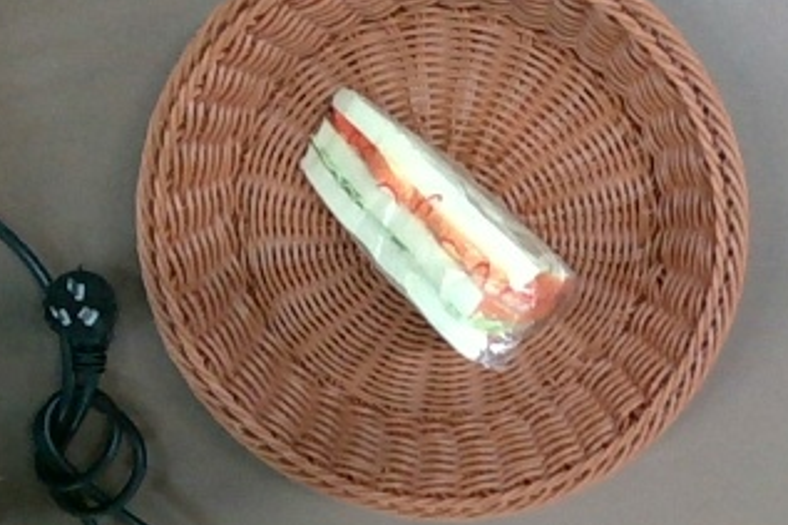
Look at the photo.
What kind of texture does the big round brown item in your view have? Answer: A woven, wicker-like texture.
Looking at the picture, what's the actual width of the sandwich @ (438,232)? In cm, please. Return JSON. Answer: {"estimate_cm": 5.5}
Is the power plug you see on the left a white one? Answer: No, it's black.
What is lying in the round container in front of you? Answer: A wrapped sandwich.
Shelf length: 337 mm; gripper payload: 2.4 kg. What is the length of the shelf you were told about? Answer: 337 mm
